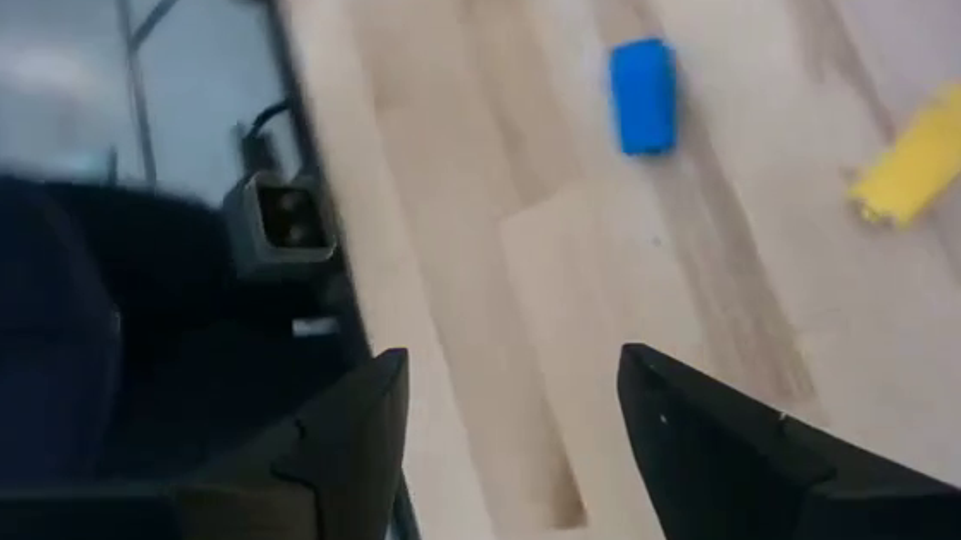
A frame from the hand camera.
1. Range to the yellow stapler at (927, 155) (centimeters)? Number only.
14.8
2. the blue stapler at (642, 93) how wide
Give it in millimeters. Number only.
23
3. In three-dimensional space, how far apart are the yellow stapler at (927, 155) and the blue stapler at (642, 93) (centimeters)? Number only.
8.2
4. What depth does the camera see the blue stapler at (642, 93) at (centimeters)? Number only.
19.0
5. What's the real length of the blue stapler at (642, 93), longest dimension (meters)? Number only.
0.039
